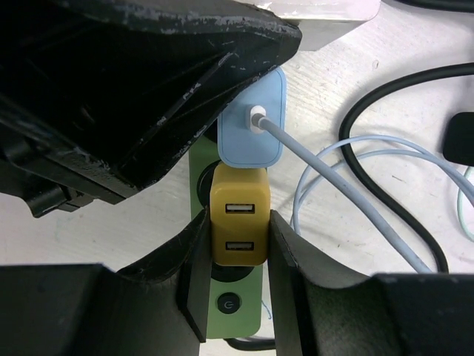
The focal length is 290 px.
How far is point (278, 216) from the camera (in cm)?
13.3
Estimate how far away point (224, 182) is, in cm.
12.5
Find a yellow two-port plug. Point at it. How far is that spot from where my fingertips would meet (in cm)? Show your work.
Where the fingertips would meet: at (240, 217), depth ≈ 14.9 cm
Yellow two-port plug: at (241, 189), depth ≈ 12.4 cm
Forward = object depth - fingertip depth = 12.4 - 14.9 = -2.5 cm
Right of the fingertips ≈ 0.1 cm
Down from the fingertips ≈ -1.5 cm
Total distance = √(forward² + right² + down²) = √((-2.5)² + 0.1² + (-1.5)²) = 2.9 cm
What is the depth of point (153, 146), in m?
0.09
